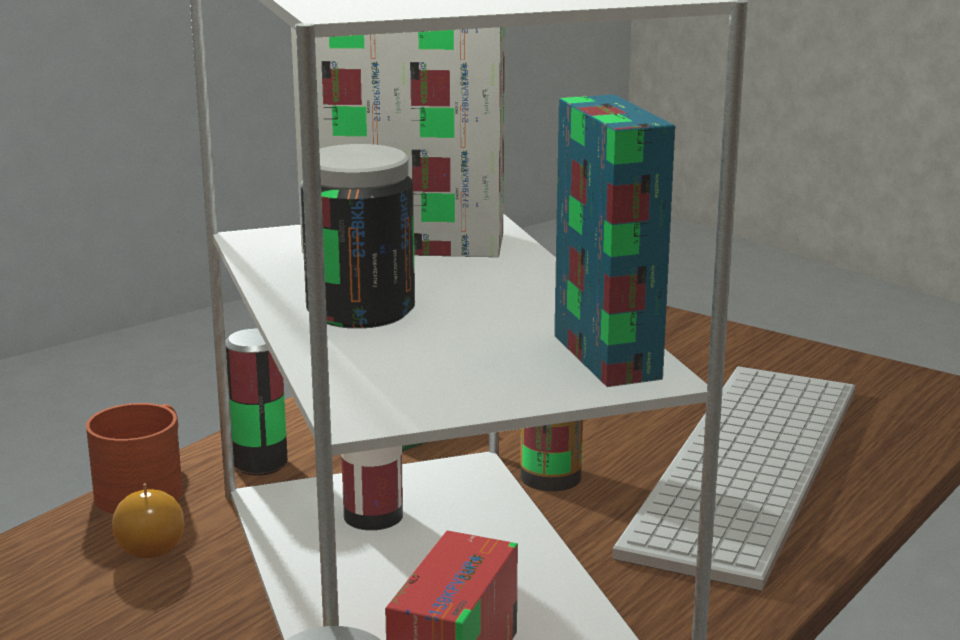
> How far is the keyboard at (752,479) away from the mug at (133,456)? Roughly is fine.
Looks like 0.6 meters.
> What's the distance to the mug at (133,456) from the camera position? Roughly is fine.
It's 1.3 meters away.
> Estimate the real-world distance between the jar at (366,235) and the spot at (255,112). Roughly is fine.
About 3.2 meters.
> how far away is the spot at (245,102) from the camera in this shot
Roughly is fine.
I'd say 4.1 meters.
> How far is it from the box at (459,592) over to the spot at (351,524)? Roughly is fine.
0.3 meters or so.
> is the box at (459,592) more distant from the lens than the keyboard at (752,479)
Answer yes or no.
no
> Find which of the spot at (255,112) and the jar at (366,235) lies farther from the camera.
The spot at (255,112) is more distant.
